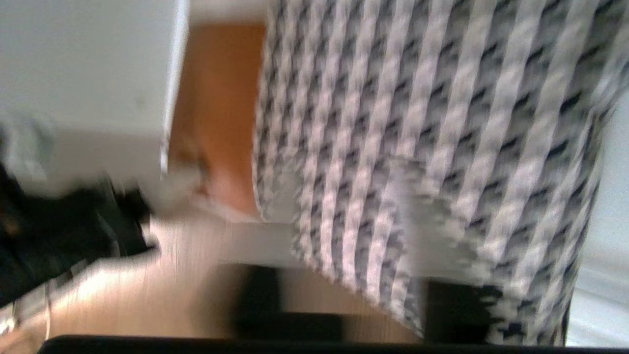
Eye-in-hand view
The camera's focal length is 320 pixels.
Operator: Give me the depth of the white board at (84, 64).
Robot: The depth is 0.47 m.
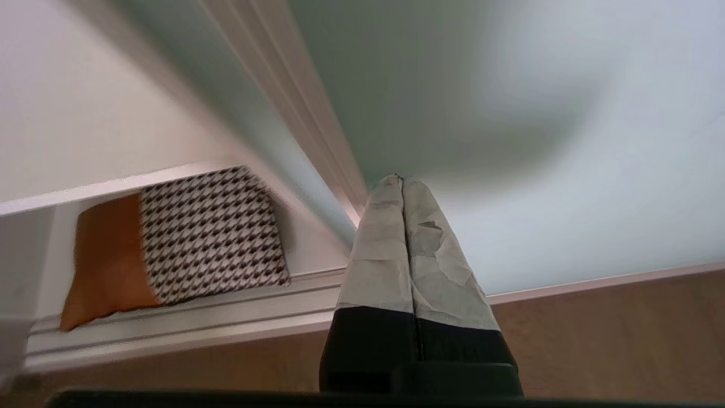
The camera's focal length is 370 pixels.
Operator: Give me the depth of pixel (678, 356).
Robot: The depth is 0.67 m.
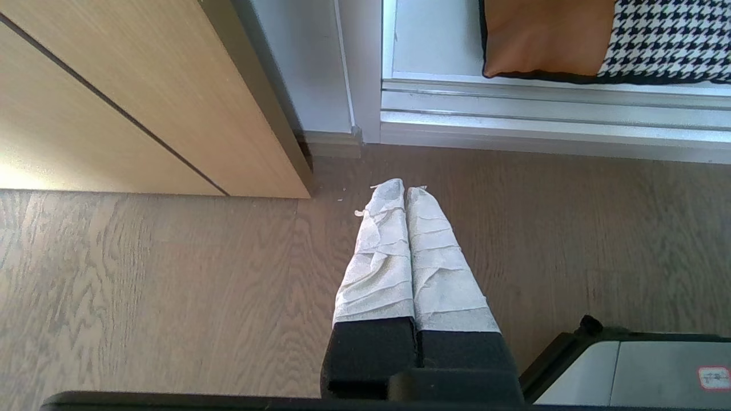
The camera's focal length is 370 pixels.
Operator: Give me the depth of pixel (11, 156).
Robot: The depth is 0.54 m.
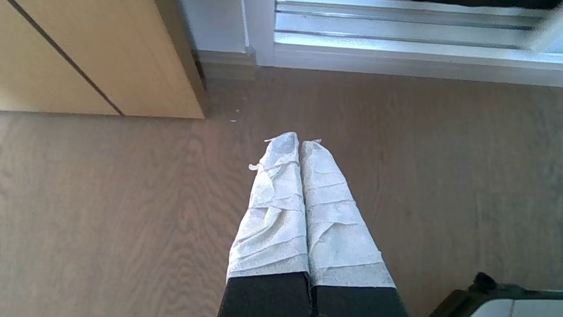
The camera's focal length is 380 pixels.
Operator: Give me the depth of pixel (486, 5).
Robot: The depth is 0.68 m.
